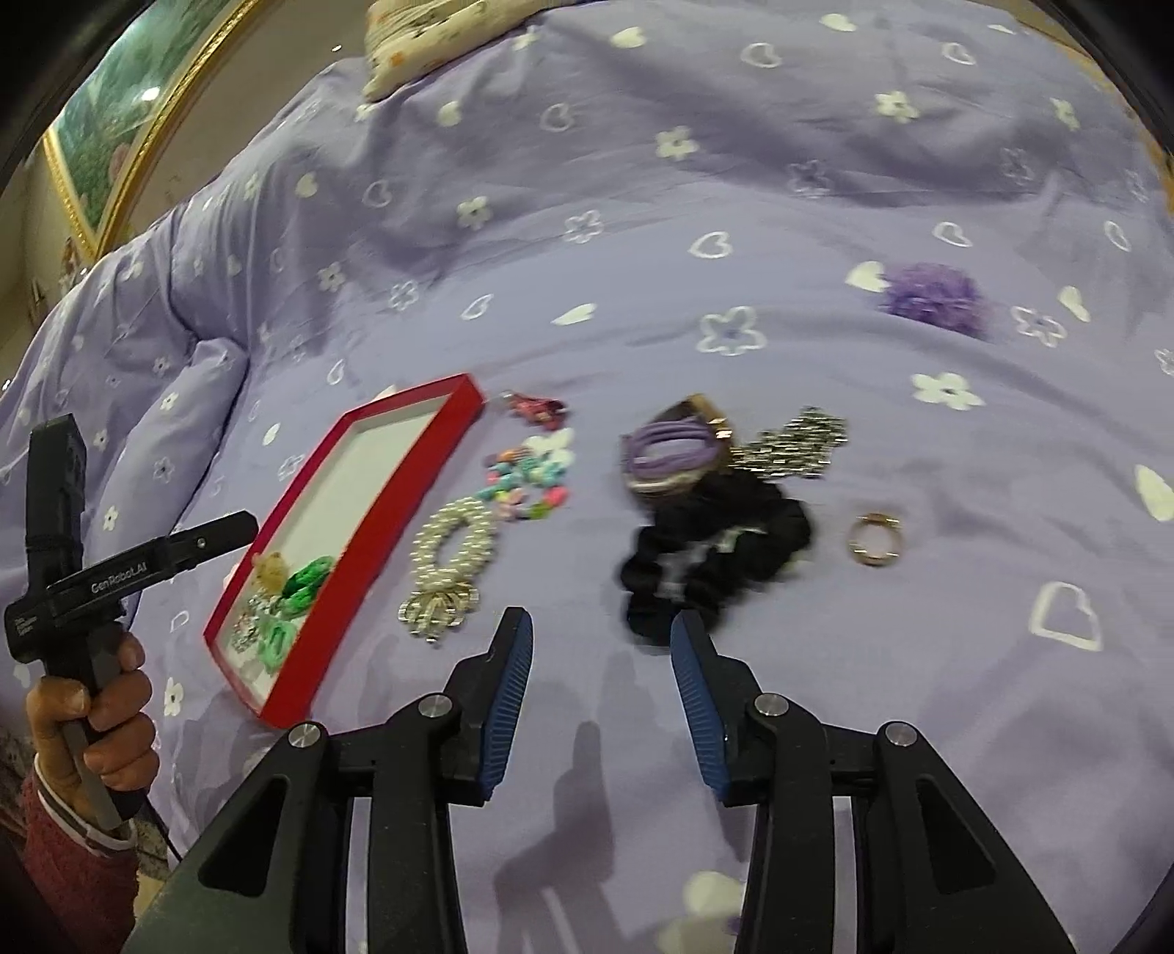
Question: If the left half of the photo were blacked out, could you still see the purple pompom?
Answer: yes

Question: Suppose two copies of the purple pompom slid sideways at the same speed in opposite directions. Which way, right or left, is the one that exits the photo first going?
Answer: right

